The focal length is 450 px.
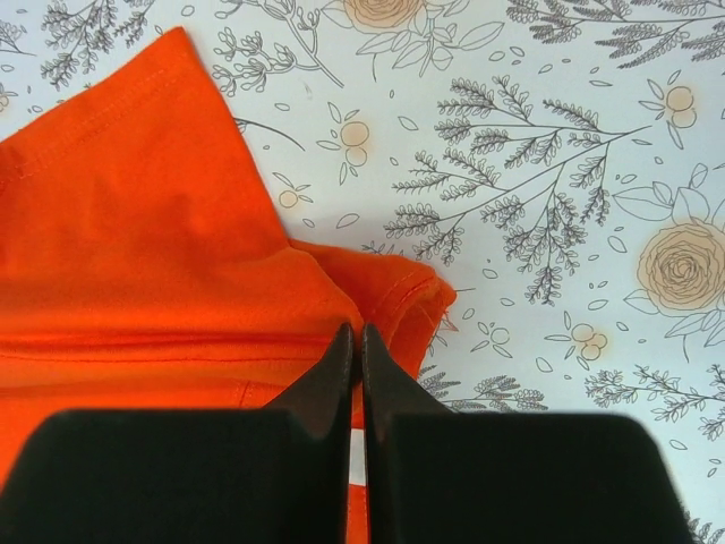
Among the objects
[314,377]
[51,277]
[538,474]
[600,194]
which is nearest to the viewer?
[538,474]

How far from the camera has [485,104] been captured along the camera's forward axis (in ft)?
0.634

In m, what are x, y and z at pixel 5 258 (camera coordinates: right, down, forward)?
(-0.176, -0.009, 0.217)

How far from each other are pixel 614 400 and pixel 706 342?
0.153 ft

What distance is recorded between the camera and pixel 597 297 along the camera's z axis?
0.198 meters

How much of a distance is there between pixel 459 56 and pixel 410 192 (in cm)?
6.2

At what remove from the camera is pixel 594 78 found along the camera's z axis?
188 millimetres

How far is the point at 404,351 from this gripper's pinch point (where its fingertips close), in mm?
53

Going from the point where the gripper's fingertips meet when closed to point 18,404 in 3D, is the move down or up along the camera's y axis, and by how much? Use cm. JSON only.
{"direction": "down", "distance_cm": 4.5}

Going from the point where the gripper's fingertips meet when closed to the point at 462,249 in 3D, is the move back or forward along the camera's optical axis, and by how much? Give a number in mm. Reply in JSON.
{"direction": "forward", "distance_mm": 52}

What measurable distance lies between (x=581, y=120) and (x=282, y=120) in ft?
0.431

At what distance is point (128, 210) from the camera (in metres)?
0.213

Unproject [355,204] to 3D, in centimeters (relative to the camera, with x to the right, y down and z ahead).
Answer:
(-0.4, -3.3, 20.3)

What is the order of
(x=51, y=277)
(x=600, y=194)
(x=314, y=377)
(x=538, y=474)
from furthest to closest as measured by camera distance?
(x=51, y=277) > (x=600, y=194) > (x=314, y=377) > (x=538, y=474)

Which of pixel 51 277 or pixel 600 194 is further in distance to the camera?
pixel 51 277

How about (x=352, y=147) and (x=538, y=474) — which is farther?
(x=352, y=147)

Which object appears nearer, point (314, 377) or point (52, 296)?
point (314, 377)

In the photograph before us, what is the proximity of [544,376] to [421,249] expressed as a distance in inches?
3.19

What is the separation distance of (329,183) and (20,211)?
155mm

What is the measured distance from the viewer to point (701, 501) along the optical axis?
203 mm

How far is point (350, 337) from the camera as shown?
0.131 metres

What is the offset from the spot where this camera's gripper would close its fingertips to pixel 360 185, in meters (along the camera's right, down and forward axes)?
(0.000, -0.061, 0.053)

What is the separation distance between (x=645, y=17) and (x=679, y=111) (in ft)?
0.136

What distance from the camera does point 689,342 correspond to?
0.642 feet

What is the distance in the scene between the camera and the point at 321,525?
6.0 centimetres

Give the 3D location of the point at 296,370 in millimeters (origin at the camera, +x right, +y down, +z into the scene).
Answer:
(-29, 41, 196)

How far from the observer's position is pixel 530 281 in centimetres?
20.0
